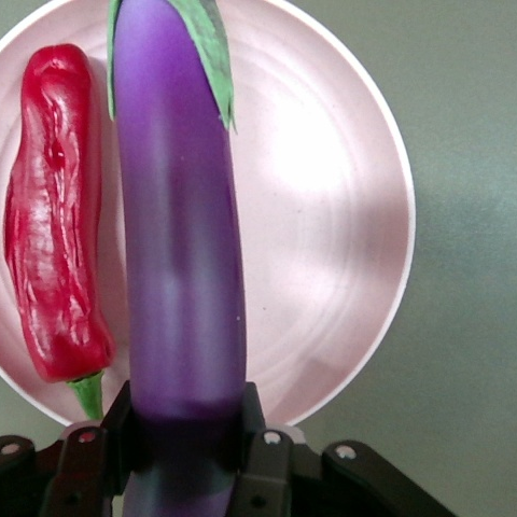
(1) The arm nudges the red chili pepper at (55,185) directly toward the purple eggplant. In which image direction does the red chili pepper at (55,185) move, left or right?
Solution: Right.
(2) Which direction, left or right, is a sideways-moving arm going if it passes over the purple eggplant before the red chili pepper at (55,185)?
Solution: Left.
(3) In a camera coordinate system whose z axis points into the scene, would the purple eggplant sit at a lower z than the red chili pepper at (55,185)?
Solution: Yes.
